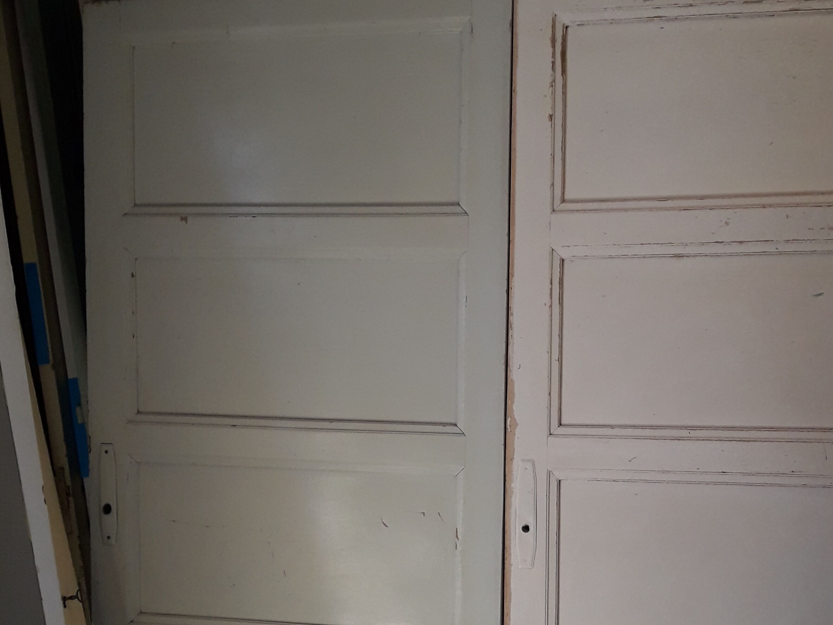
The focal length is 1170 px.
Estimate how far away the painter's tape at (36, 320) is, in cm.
230.0
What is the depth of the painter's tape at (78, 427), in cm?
240.0
